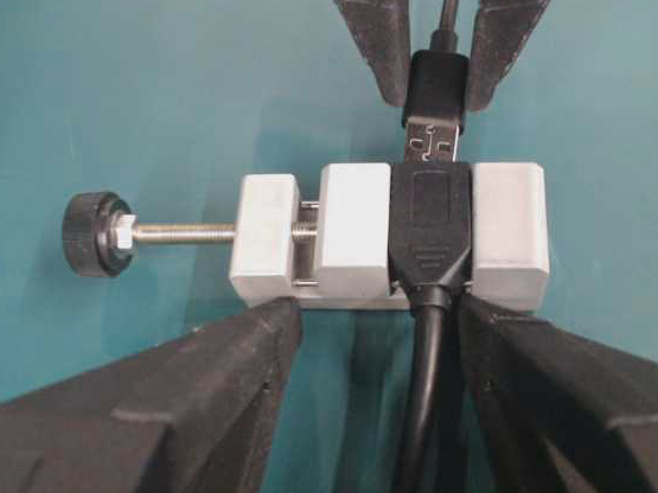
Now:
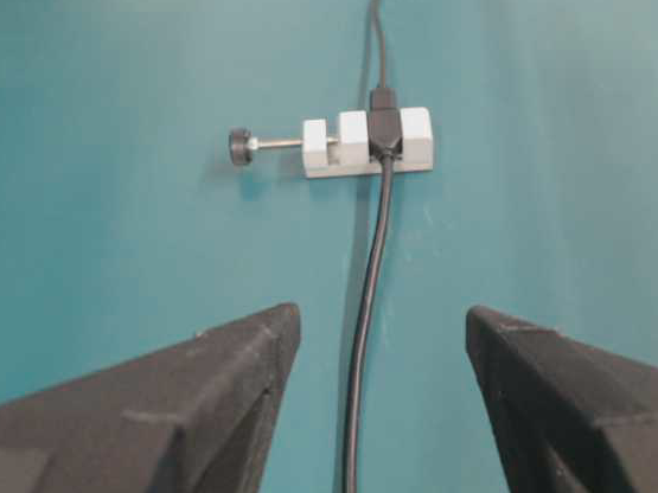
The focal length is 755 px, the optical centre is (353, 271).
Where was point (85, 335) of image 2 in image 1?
out of view
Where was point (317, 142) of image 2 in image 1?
[268, 244]
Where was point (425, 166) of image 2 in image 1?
[518, 297]
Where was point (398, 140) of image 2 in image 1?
[462, 263]
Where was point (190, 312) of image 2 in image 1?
out of view
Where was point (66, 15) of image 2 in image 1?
out of view
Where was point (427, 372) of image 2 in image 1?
out of view
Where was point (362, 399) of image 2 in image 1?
out of view
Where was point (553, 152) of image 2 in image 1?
out of view
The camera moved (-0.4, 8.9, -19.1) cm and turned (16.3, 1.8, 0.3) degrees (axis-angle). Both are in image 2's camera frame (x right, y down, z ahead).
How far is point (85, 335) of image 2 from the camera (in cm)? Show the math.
Match in image 1: out of view, so can't triangulate
Depth ≈ 29.4 cm
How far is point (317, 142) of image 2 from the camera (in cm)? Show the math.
Match in image 1: (268, 244)
Lens distortion: small
Without the rotation = (268, 244) rotated by (-16.3, -1.8, -0.3) degrees = (241, 464)
Disparity in y = 464 - 142 = 322 px
Pixels from centre = 464 - 271 = 193 px
Depth = (focal length · move down - pixels from centre · move ahead) / disparity = (755 · 8.9 - 193 · (-19.1)) / 322 = (6719.5 - (-3686.3)) / 322 = 10405.8 / 322 = 32.3 cm
